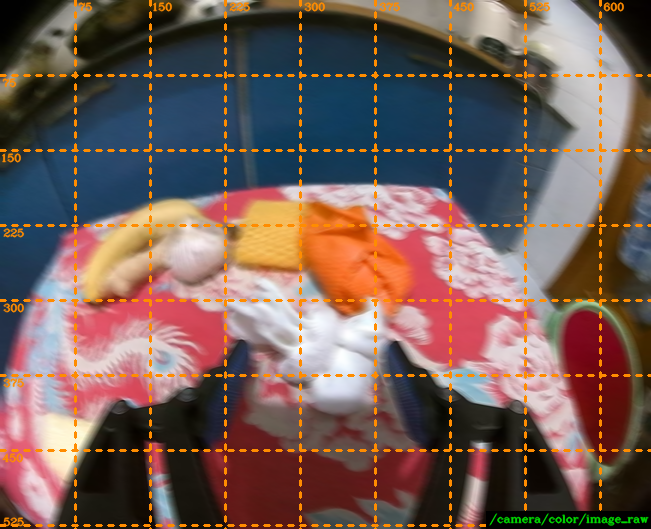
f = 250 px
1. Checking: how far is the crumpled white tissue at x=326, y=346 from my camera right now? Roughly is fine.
114 millimetres
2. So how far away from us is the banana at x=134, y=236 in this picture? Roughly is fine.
189 millimetres
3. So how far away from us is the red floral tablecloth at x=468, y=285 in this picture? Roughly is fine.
190 millimetres
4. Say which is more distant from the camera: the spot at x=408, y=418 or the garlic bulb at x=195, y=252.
The garlic bulb at x=195, y=252
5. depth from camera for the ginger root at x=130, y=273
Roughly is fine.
165 millimetres
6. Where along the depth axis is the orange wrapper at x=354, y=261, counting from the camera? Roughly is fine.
151 millimetres
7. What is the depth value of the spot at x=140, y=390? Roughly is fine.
121 millimetres
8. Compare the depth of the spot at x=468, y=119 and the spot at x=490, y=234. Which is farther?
The spot at x=490, y=234
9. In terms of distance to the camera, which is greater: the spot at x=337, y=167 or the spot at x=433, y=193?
The spot at x=337, y=167
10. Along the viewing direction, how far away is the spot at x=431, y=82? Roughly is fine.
352 millimetres
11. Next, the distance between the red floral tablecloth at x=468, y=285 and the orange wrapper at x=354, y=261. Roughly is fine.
115 millimetres
